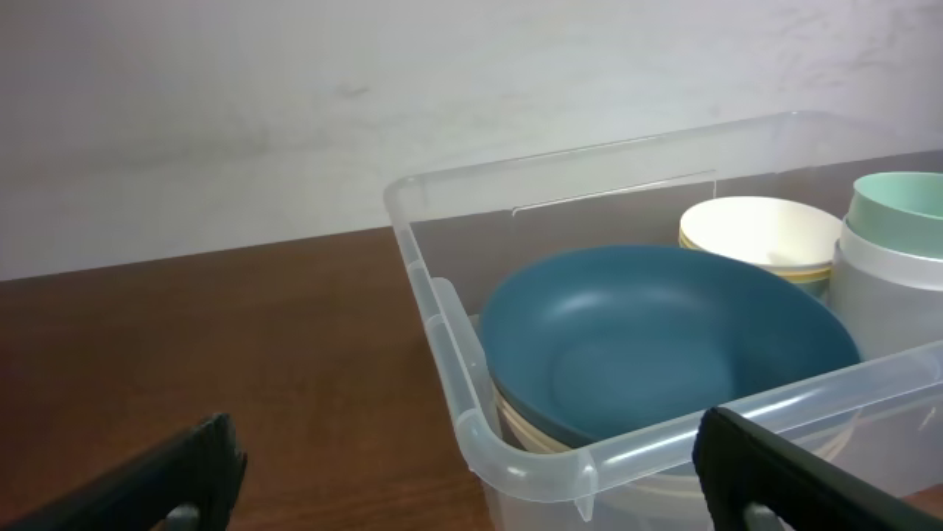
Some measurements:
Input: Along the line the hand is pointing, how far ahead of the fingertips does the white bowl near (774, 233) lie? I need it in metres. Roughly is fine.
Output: 0.31 metres.
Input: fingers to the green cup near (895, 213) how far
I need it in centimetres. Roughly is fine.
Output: 29 centimetres.
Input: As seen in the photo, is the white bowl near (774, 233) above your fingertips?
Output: Yes.
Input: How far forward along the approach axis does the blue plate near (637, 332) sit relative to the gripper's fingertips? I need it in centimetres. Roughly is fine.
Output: 22 centimetres.
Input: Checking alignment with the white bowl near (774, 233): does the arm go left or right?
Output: Right.
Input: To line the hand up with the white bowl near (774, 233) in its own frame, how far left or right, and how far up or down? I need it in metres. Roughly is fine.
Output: Right by 0.26 metres / down by 0.08 metres.
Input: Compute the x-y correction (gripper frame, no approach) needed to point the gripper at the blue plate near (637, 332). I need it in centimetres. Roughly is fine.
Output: Right by 12 centimetres / down by 12 centimetres.
